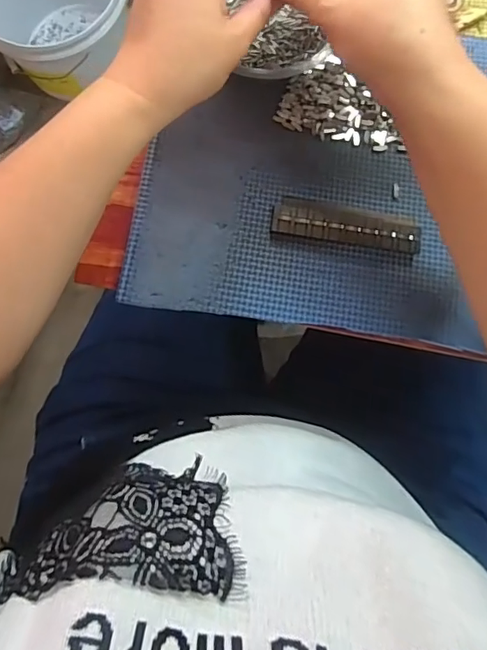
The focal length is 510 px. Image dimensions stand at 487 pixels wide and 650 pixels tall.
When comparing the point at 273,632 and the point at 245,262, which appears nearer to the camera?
the point at 273,632

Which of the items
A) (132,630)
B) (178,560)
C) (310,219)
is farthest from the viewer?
(310,219)

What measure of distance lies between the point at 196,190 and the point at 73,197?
0.380ft

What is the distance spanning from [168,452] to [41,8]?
3.257 ft

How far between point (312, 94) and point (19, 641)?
1.117 feet

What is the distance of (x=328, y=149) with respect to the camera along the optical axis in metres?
0.364

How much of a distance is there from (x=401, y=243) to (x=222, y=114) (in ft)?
0.498

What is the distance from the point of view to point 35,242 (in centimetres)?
25.3

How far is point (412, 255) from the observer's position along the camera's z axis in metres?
0.366

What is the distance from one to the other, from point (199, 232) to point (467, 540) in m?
0.331

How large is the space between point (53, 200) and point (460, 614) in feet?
0.792

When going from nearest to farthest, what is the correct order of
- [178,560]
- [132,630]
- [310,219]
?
[132,630] → [178,560] → [310,219]

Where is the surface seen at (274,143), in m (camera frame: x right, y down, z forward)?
(0.022, -0.136, 0.358)

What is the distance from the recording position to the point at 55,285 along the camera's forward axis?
27.6 centimetres

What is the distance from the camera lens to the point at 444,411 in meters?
0.486

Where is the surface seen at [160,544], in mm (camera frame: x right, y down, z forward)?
(-37, 82, 238)

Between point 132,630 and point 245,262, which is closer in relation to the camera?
point 132,630

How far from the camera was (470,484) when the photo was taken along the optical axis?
506 millimetres

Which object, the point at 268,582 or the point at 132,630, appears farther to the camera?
the point at 268,582

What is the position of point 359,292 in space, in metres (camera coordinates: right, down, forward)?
(0.076, -0.030, 0.371)

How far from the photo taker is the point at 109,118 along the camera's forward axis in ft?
0.809

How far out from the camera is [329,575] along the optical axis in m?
0.254

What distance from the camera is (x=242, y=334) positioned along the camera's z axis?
596 mm
